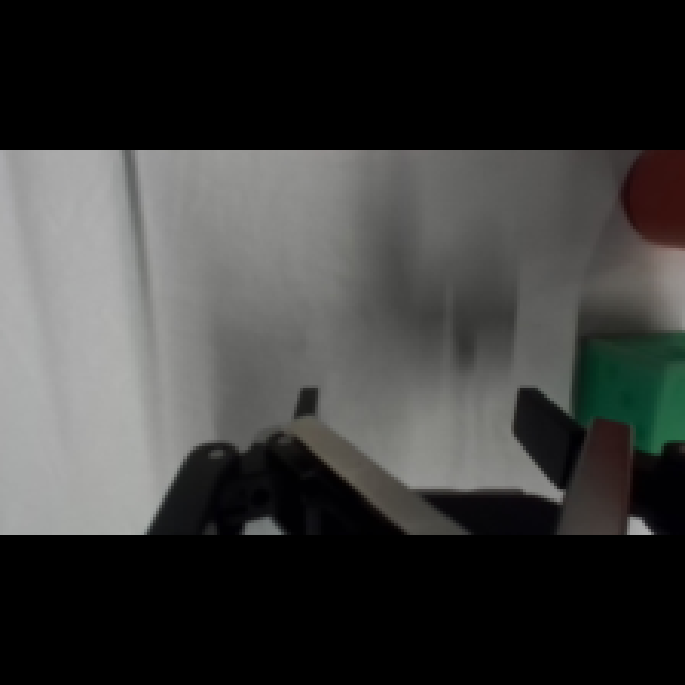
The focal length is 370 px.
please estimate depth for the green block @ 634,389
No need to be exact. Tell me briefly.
Roughly 17 centimeters from the viewpoint.

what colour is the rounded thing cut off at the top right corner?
dark red

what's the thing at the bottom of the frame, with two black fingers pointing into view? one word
gripper

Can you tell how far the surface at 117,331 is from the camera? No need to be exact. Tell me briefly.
20 centimeters, roughly.

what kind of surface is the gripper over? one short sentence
It's over a plain white or light grey surface with some creases and shadows.

